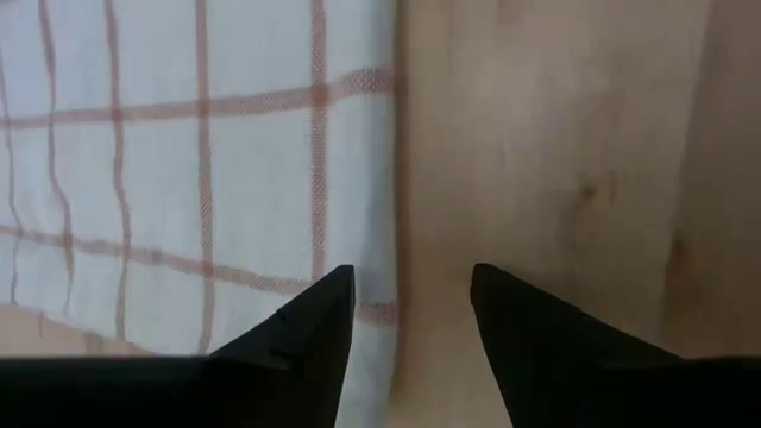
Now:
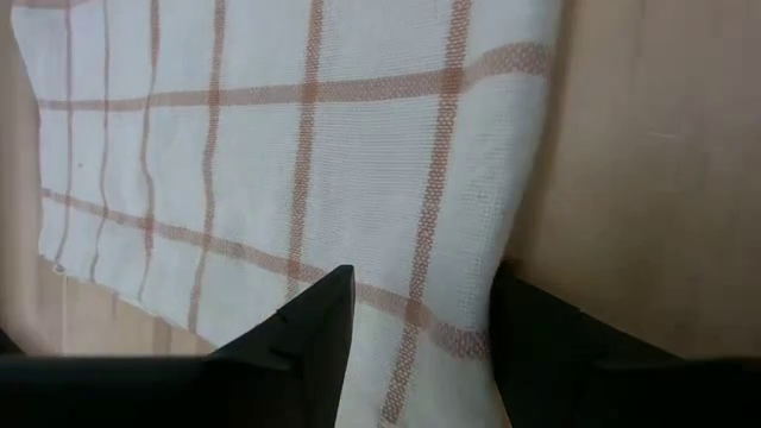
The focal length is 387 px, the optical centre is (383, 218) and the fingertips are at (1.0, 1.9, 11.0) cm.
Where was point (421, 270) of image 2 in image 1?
[319, 258]
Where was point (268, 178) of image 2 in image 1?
[175, 188]
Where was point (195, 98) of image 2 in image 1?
[97, 114]
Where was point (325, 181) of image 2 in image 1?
[226, 187]
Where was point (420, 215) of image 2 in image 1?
[311, 213]
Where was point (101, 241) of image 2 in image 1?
[19, 262]
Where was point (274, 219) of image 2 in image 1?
[185, 225]
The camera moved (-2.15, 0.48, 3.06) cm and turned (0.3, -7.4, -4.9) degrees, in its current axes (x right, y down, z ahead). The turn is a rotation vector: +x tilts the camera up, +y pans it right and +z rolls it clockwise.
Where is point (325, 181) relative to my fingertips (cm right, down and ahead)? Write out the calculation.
In image 1: (226, 187)
Lens distortion: small
With the camera's turn undone = (226, 187) rotated by (-0.3, 7.4, 4.9) degrees = (285, 180)
Parallax in x = 285 − 325 = -40 px
Pixels from centre = 285 − 383 = -98 px
Depth = (focal length × move right − pixels from centre × move ahead) ÷ parallax = (387 × (-2.15) − (-98) × 3.06) ÷ (-40) = (-832.05 − (-299.88)) ÷ (-40) = -532.17 ÷ (-40) = 13.3 cm
Right of the camera = (x − centre x) × depth ÷ focal length = (325 − 383) × 13.3 ÷ 387 = -2.0 cm
Down from the camera = (y − centre y) × depth ÷ focal length = (181 − 218) × 13.3 ÷ 387 = -1.3 cm
Offset = (right, down, depth) − fingertips = (-2.0, -1.3, 13.3) − (1.0, 1.9, 11.0) = (-3.0, -3.2, 2.3) cm
If I closed now, would that point be between the fingertips? no
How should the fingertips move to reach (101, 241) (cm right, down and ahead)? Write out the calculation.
In image 1: (19, 262)
Lens distortion: small
With the camera's turn undone = (19, 262) rotated by (-0.3, 7.4, 4.9) degrees = (101, 233)
Parallax in y = 233 − 241 = -8 px, too small to triangulate
Depth ≈ 24.5 cm
Right of the camera ≈ -18.1 cm
Down from the camera ≈ 1.5 cm
Offset = (right, down, depth) − fingertips = (-18.1, 1.5, 24.5) − (1.0, 1.9, 11.0) = (-19.1, -0.4, 13.5) cm
If I closed now, would that point be between the fingertips? no
